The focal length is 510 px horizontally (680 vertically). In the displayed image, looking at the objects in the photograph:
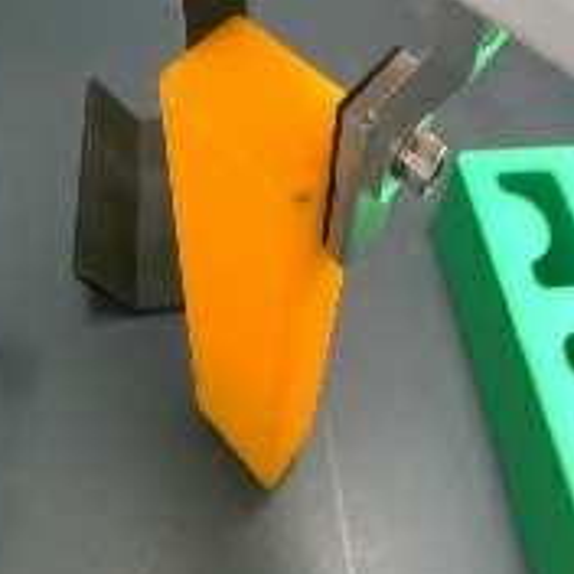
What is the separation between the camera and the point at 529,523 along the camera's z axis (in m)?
0.25

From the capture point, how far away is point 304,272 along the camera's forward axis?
151mm

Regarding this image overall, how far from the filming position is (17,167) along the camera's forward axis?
0.33 meters

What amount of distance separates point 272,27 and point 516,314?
271 mm

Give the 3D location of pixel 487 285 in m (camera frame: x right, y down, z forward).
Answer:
(0.107, -0.001, 0.280)

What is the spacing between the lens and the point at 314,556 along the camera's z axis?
24.9cm

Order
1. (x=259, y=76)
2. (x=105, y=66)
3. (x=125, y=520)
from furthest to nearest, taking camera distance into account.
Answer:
(x=105, y=66)
(x=125, y=520)
(x=259, y=76)

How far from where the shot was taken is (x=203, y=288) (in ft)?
0.63

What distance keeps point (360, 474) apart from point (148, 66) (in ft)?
0.91

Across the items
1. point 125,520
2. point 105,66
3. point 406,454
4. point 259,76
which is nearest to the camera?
point 259,76

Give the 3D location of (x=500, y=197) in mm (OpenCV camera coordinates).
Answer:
(120, -38, 292)

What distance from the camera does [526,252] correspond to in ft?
0.91

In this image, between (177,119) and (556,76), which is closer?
(177,119)

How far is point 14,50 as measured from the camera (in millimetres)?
383

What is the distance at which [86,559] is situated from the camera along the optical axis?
9.36 inches

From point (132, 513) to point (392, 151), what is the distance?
19.6cm

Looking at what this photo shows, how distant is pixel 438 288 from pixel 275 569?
16.1 cm

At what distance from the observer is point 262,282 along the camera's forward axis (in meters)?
0.16

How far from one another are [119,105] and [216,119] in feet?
0.76

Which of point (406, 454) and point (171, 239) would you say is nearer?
point (406, 454)

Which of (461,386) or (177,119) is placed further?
(461,386)

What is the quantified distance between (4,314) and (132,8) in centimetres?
23.4

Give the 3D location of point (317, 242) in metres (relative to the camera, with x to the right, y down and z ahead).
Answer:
(0.009, -0.010, 0.148)
